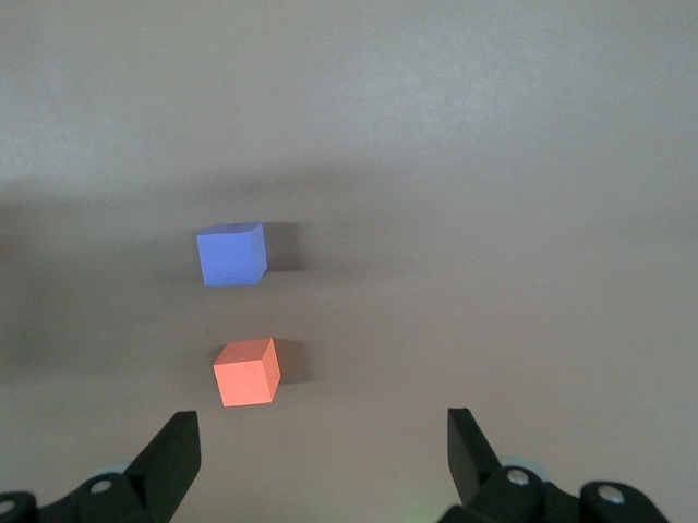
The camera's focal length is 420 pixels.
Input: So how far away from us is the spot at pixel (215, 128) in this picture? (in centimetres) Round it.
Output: 49
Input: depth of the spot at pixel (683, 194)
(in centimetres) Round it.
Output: 49
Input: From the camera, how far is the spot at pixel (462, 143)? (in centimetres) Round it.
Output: 48
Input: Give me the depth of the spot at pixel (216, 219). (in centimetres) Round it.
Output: 52
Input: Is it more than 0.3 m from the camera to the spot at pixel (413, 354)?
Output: yes
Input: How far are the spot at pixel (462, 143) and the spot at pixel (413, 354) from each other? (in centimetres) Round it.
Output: 28
